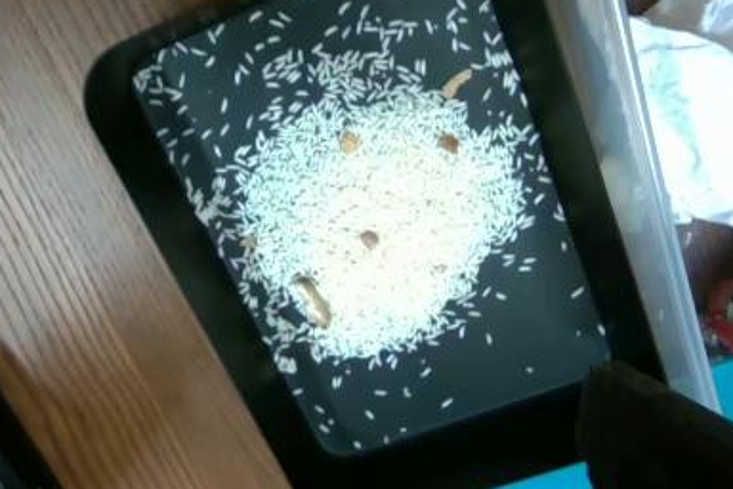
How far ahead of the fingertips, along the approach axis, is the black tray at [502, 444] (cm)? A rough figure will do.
16 centimetres
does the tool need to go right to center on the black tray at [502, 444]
yes
